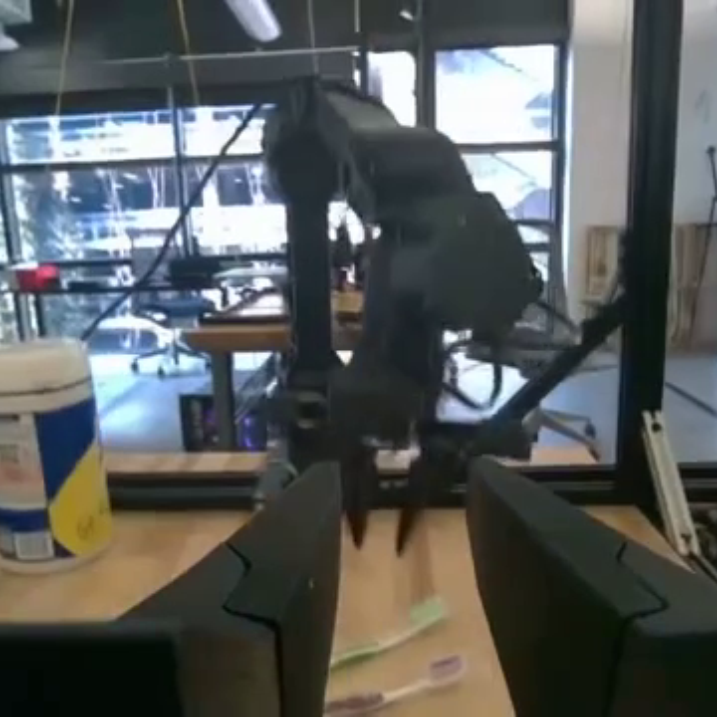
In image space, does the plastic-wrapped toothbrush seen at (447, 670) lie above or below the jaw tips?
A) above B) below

B)

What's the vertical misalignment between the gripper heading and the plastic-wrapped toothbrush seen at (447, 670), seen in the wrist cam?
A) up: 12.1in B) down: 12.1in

B)

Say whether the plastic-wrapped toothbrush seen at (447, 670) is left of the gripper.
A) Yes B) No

B)

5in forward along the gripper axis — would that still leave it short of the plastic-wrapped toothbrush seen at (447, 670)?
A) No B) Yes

B)

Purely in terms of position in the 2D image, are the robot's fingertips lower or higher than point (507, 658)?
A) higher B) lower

A)

